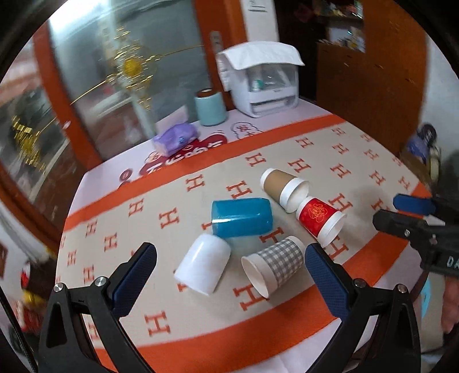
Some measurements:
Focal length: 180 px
estimated width of the white cup located at [204, 264] (mm) = 64
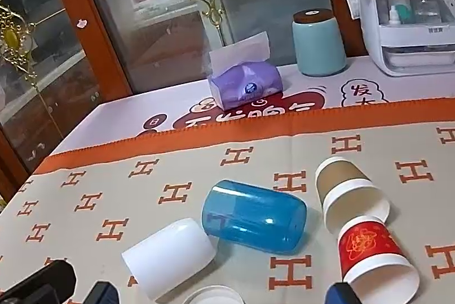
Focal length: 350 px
estimated width of the blue tumbler (mm) = 66
